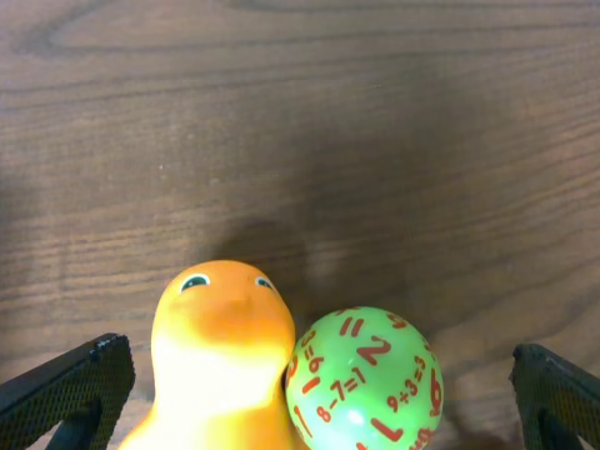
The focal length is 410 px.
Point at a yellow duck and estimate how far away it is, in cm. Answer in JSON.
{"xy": [224, 325], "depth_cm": 15.3}
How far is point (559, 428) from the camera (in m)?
0.082
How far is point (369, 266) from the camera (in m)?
0.221
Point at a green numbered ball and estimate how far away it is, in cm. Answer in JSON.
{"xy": [365, 393], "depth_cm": 14.4}
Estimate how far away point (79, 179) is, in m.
0.236
